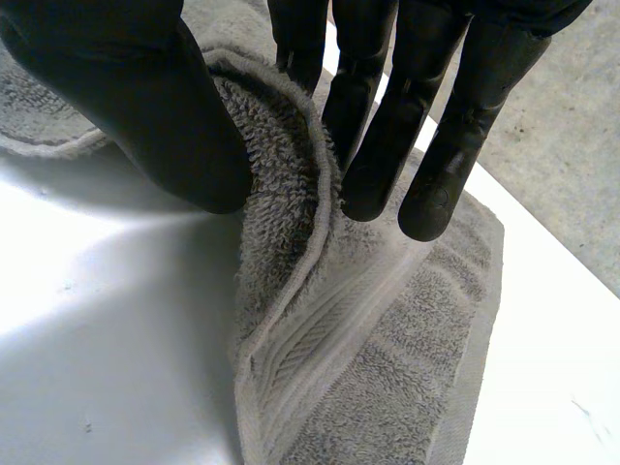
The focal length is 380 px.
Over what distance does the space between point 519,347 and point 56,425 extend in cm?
28.5

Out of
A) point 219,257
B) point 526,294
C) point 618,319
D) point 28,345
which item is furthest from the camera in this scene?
point 618,319

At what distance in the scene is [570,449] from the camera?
22.8 cm

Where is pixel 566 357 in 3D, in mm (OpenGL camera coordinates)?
(212, -105, -308)

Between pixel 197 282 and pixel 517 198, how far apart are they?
1.963 ft

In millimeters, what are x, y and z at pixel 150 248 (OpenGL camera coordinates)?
(-63, -8, -154)

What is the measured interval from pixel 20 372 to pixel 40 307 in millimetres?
21

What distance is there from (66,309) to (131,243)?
0.116 ft

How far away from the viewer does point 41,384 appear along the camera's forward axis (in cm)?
10.8

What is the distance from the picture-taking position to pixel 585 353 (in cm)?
33.8

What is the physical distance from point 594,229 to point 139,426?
2.148ft

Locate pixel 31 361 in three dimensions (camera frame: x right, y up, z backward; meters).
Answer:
(-0.080, -0.038, -0.110)

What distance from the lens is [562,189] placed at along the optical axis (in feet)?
1.875

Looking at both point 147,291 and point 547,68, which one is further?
point 547,68

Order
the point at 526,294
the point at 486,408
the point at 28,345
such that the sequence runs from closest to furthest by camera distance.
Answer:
the point at 28,345, the point at 486,408, the point at 526,294

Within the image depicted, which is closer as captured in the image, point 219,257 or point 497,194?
point 219,257

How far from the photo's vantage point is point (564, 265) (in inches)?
19.85

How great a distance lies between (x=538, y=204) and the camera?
59.5 centimetres

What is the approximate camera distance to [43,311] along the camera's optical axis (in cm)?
12.0

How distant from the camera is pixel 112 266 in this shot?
14.2 cm

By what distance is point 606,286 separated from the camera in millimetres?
566

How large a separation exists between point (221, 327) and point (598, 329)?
1.418 feet

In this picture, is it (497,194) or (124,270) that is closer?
(124,270)
